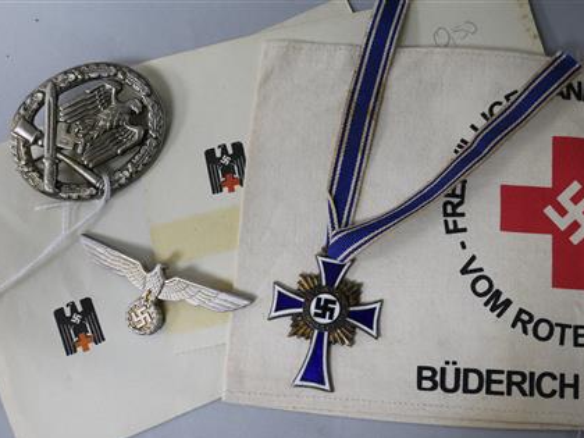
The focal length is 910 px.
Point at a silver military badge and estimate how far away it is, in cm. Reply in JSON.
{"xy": [88, 131], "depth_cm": 29.2}
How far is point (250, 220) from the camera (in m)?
0.295
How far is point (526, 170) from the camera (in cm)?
30.3
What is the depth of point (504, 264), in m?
0.297
